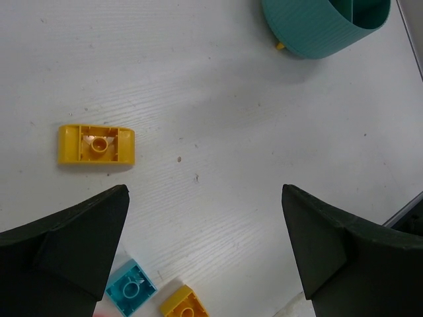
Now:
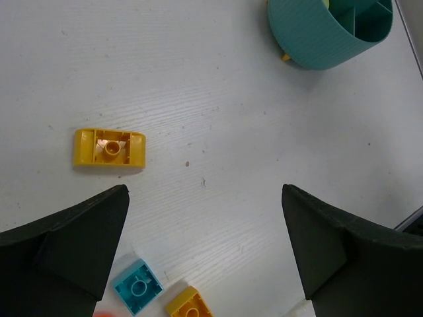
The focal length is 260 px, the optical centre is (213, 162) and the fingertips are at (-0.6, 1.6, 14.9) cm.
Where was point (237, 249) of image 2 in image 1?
[232, 246]
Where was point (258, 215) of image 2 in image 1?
[253, 210]
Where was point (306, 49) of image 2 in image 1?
[301, 37]
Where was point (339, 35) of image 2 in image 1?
[336, 22]
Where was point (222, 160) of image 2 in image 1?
[215, 155]
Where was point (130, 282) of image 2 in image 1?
[122, 284]
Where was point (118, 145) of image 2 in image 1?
[105, 142]
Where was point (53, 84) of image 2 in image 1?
[33, 77]
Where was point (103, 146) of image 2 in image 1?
[89, 142]
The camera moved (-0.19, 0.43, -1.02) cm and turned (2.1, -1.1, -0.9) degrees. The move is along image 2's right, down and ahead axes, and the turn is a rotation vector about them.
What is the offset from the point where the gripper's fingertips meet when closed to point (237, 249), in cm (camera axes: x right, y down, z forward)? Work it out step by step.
Same point in image 1: (232, 246)
Lens distortion: small
Corrected for the turn = (232, 246) rotated by (-2.1, 1.1, 0.9) degrees = (236, 257)
Parallax in y = 257 - 249 = 8 px, too small to triangulate
Depth ≈ 29.1 cm
Right of the camera ≈ 2.7 cm
Down from the camera ≈ 9.9 cm
Offset = (right, down, depth) - fingertips = (2.7, 9.9, 29.1) - (-0.6, 1.6, 14.9) = (3.3, 8.3, 14.2) cm
Between the fingers? no
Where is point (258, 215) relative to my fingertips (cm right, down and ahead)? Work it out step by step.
Same point in image 1: (253, 210)
Lens distortion: small
Corrected for the turn = (253, 210) rotated by (-2.1, 1.1, 0.9) degrees = (258, 221)
Parallax in y = 221 - 215 = 6 px, too small to triangulate
Depth ≈ 31.0 cm
Right of the camera = (x - centre x) * depth / focal length = (258 - 213) * 31.0 / 260 = 5.4 cm
Down from the camera = (y - centre y) * depth / focal length = (215 - 162) * 31.0 / 260 = 6.3 cm
Offset = (right, down, depth) - fingertips = (5.4, 6.3, 31.0) - (-0.6, 1.6, 14.9) = (6.0, 4.7, 16.1) cm
Between the fingers? no
